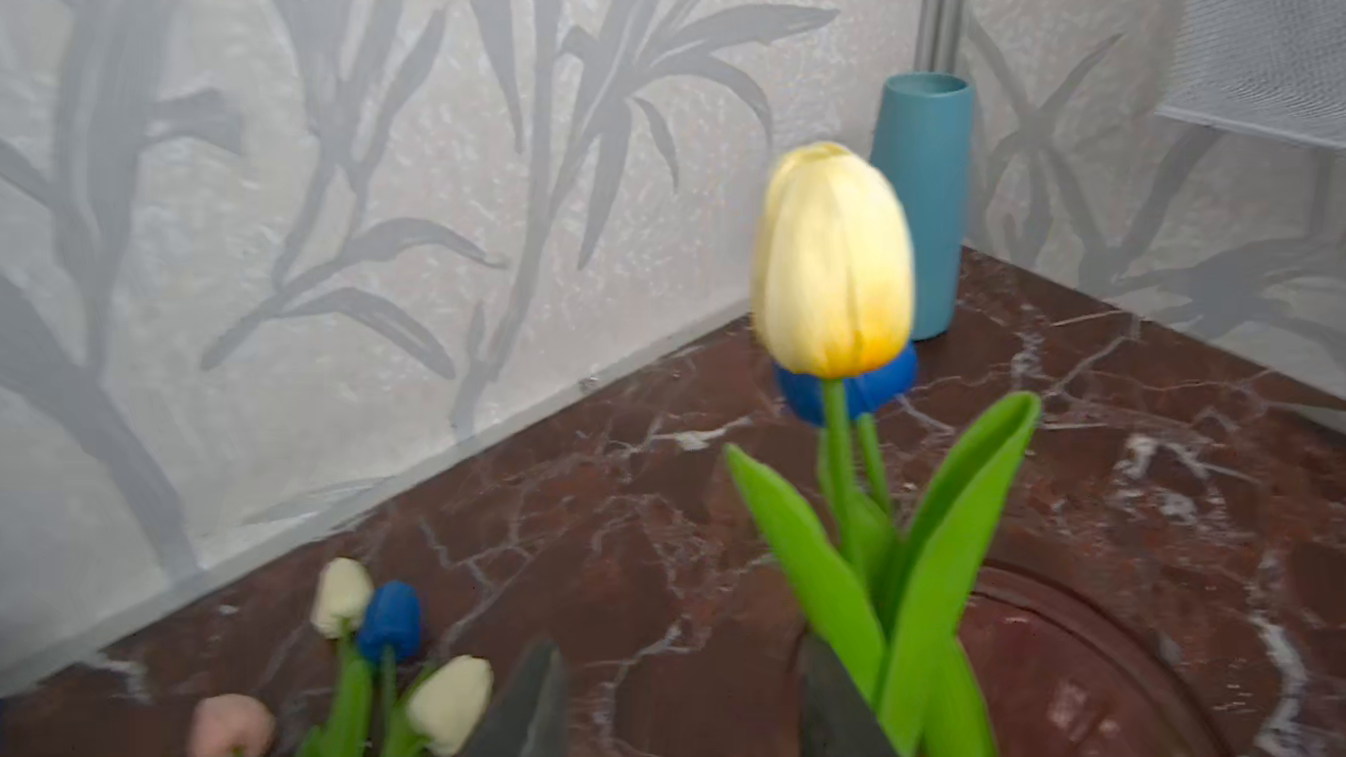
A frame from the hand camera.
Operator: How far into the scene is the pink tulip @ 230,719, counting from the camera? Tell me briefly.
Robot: 35.1cm from the camera.
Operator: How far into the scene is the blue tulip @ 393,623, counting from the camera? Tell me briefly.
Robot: 40.0cm from the camera.
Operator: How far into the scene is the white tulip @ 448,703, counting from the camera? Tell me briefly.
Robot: 35.3cm from the camera.
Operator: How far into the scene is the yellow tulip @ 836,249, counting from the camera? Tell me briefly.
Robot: 13.0cm from the camera.
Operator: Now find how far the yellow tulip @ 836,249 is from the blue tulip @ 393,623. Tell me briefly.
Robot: approx 38.4cm
